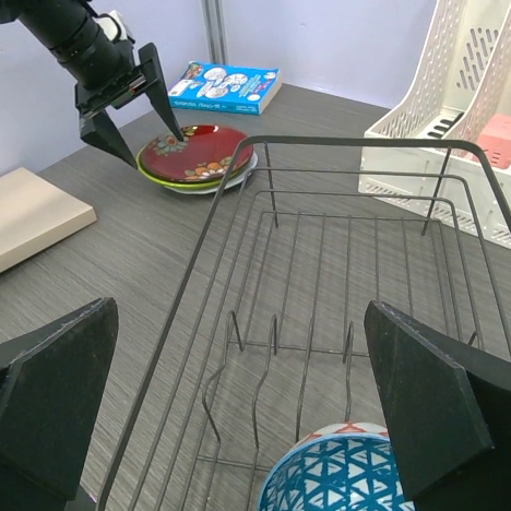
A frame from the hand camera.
teleop check: sideways distance from claw to the blue patterned bowl near (333, 482)? right by 0.060 meters
Tell me the sideways distance I'd have to cover to line up with the dish rack near (366, 141). right by 0.128 meters
Forward gap along the approach axis between gripper tips and the dish rack near (366, 141)? 0.307 meters
